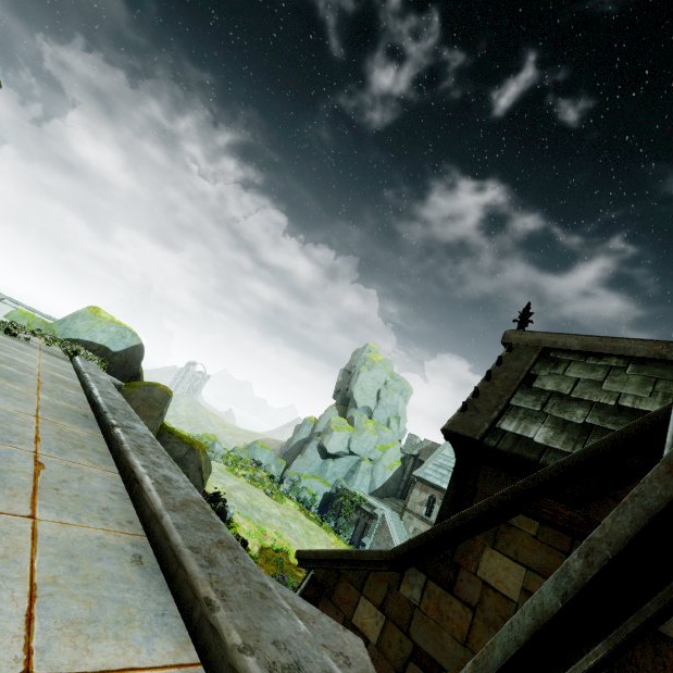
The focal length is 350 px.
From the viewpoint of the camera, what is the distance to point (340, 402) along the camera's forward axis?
1775 inches

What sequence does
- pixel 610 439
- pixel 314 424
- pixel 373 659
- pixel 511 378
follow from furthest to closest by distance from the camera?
pixel 314 424, pixel 511 378, pixel 373 659, pixel 610 439

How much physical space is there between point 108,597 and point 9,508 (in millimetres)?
1024

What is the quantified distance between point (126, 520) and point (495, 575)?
15.6 feet

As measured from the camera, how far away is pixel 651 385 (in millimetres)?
6009

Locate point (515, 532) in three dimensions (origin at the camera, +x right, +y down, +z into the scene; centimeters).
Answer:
(256, 280, 491)

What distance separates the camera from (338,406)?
146ft

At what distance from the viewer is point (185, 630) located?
6.69 feet

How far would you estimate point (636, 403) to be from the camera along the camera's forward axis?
229 inches

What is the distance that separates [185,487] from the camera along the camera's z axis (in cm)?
366

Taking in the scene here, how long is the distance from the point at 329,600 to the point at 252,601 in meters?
5.01

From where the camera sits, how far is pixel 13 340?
29.9ft

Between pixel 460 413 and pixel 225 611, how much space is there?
233 inches

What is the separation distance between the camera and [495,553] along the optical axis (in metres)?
4.94

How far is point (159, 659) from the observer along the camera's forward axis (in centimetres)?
176

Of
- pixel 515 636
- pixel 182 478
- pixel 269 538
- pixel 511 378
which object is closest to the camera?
pixel 515 636

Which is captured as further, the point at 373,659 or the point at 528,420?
the point at 528,420

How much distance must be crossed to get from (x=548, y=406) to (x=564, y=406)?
0.85ft

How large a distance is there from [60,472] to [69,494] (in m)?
0.44

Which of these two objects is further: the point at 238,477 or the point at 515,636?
the point at 238,477

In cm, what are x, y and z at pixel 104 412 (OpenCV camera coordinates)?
(-346, 115, 524)

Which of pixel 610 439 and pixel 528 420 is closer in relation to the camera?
pixel 610 439

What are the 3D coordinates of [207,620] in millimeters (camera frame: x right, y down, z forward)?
(-703, 1551, 1896)
